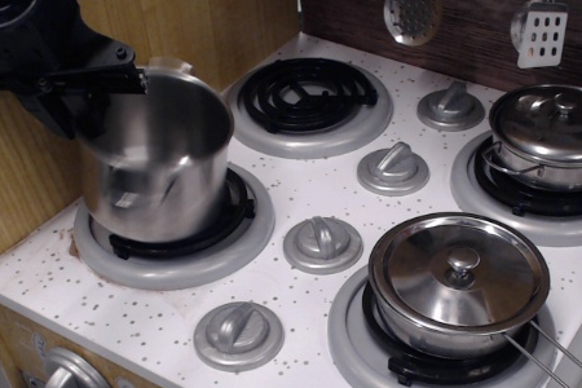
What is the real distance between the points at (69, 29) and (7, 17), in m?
0.051
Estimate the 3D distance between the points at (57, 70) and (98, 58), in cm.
2.3
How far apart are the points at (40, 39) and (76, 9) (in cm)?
4.6
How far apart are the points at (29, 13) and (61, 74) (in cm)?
6.4
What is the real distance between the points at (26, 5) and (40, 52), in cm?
3.1
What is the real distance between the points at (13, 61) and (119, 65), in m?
0.055
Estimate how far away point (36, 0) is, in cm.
38.0
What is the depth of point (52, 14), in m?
0.407
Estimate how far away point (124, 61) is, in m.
0.420
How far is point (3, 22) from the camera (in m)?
0.377
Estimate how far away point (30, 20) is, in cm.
38.2
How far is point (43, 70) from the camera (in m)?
0.421
